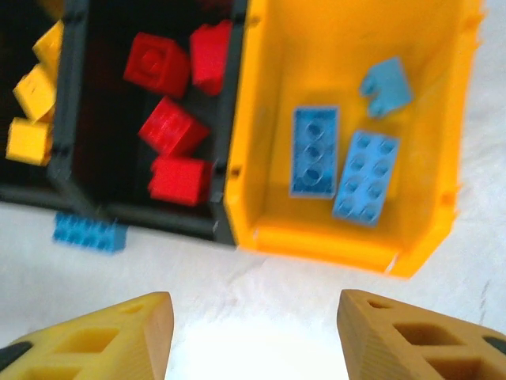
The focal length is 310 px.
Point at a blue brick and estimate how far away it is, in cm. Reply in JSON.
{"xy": [371, 157], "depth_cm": 21.7}
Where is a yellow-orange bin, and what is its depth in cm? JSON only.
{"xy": [310, 51], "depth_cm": 24.1}
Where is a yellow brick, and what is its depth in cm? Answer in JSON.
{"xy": [30, 138], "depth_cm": 27.1}
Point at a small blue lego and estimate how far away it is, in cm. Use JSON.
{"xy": [385, 82], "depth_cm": 20.4}
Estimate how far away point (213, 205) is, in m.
0.193
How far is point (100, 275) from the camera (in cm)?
29.8
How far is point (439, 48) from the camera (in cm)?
17.6
